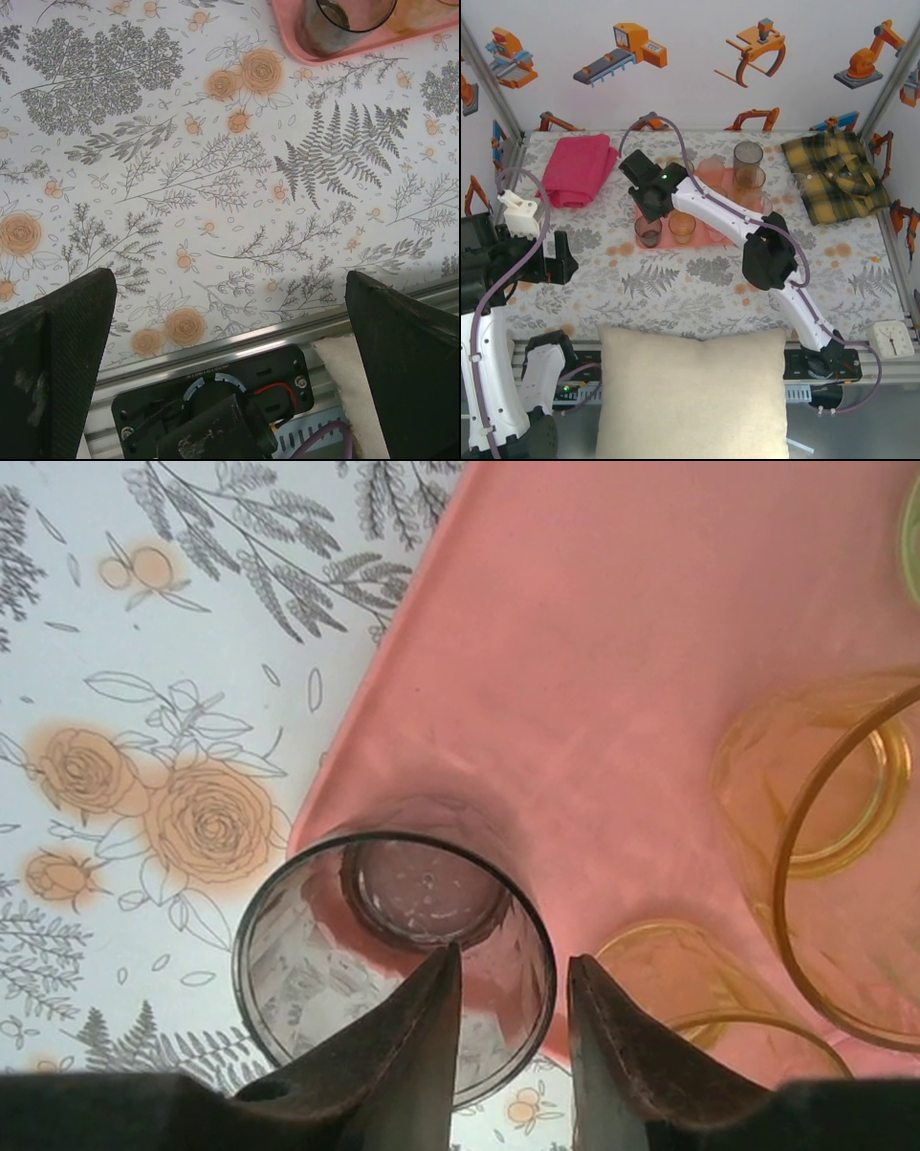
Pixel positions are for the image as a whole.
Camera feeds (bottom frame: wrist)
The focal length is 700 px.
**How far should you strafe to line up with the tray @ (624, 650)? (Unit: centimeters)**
Maybe 3.2 centimeters right.

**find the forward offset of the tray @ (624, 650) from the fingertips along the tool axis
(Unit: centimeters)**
10.5 centimeters more.

